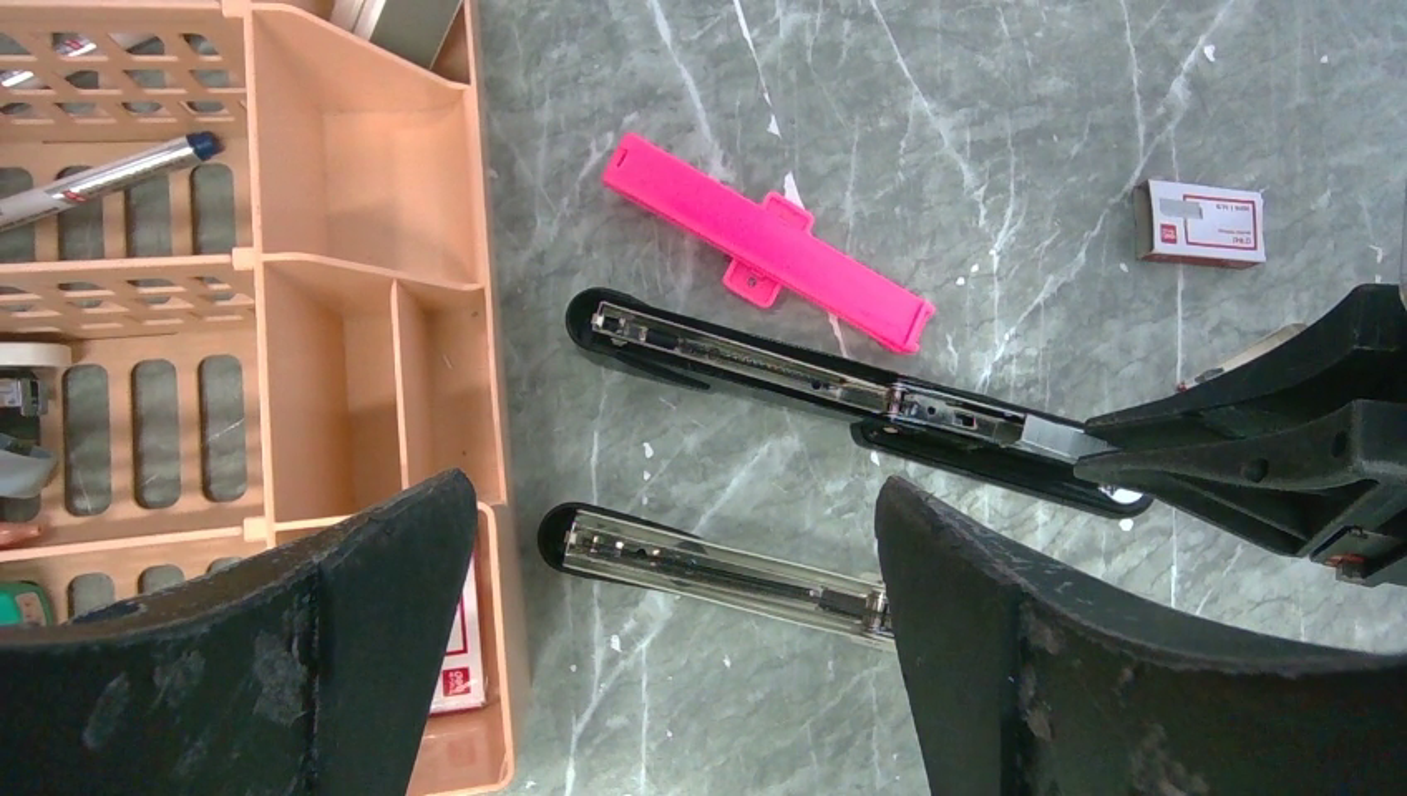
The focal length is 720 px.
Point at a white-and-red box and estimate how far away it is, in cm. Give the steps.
Pixel: (1198, 223)
Endpoints: (1196, 263), (1202, 187)
Span in pixels = √((1202 - 1196)² + (263 - 187)²) = 76 px
Real span ≈ 4.1 cm
Distance from the camera = focal length · real span / span in pixels = 720 · 4.1 / 76 = 38.8 cm
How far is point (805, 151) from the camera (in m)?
0.342
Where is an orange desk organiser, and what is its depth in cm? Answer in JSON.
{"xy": [344, 302], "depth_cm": 26.2}
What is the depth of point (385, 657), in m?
0.108
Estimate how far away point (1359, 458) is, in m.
0.188
